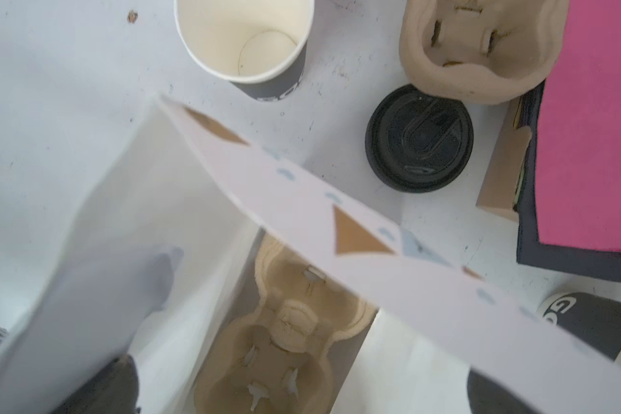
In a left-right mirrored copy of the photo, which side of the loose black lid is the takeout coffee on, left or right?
left
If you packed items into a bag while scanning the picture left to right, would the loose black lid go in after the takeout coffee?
no
